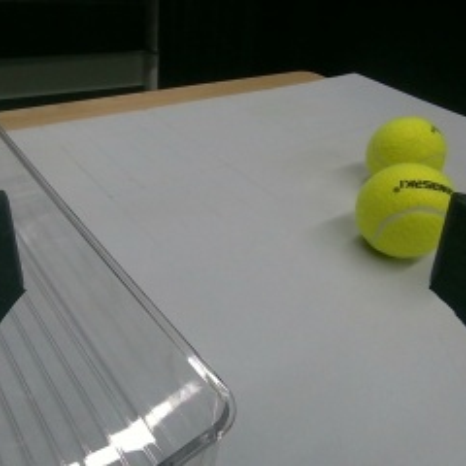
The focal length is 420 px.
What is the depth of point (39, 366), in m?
0.206
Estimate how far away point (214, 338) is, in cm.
23.1
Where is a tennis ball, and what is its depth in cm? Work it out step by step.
Position in the image: (402, 199)
Edge pixels: (388, 255), (412, 163)
Size in pixels = sqrt((412 - 388)^2 + (255 - 163)^2) = 95 px
Real size ≈ 6.5 cm
Distance = focal length * real size / size in pixels = 420 * 6.5 / 95 = 28.7 cm
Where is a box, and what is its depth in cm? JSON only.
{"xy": [88, 389], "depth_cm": 19.9}
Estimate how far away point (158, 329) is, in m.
0.144
